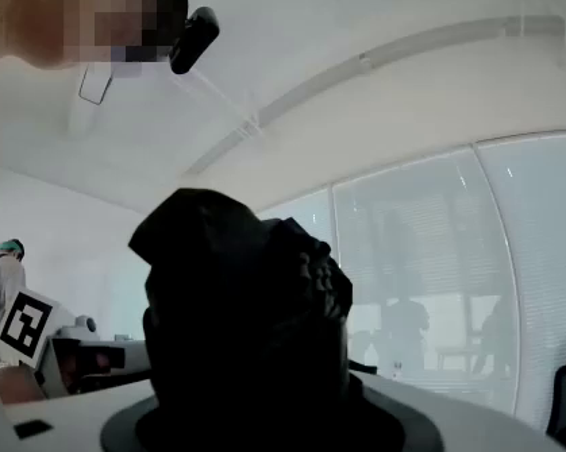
Depth comparison of the spot at pixel (231, 153) and the spot at pixel (250, 184): the farther is the spot at pixel (231, 153).
The range from the camera to the spot at pixel (126, 107) is 5.8 ft.
In the real scene, the spot at pixel (361, 347) and the spot at pixel (126, 107) are separated by 10.1 ft, point to point.
